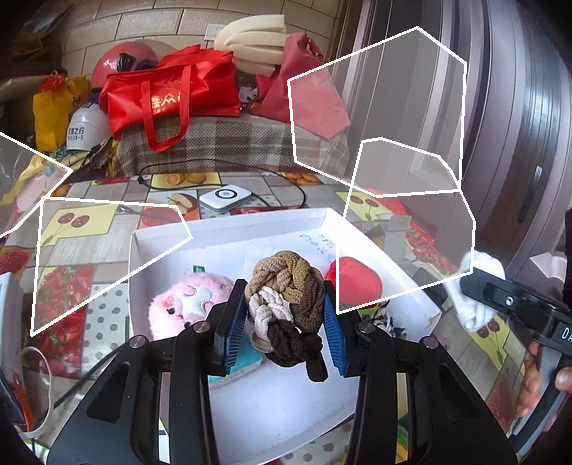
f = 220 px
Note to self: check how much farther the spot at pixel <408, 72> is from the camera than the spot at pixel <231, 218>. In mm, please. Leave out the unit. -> 290
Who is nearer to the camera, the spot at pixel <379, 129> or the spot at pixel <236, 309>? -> spot at pixel <236, 309>
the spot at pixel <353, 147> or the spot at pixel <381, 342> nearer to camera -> spot at pixel <381, 342>
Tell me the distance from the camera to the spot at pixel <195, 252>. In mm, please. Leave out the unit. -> 264
